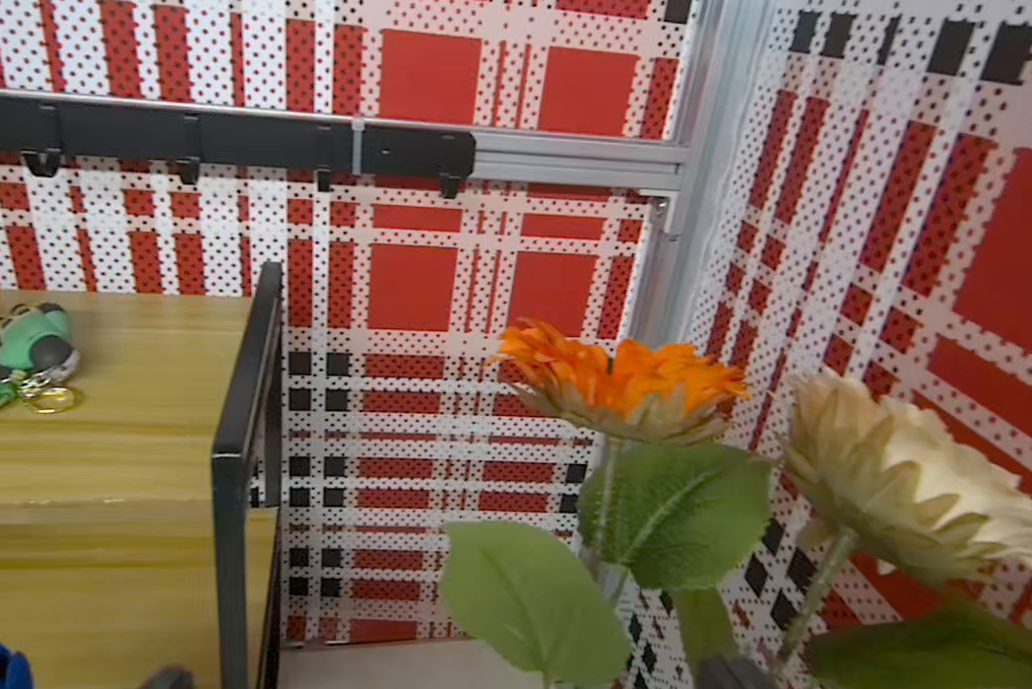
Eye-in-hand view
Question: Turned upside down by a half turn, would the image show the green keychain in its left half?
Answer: No.

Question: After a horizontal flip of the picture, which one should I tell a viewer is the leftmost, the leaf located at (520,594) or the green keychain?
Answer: The leaf.

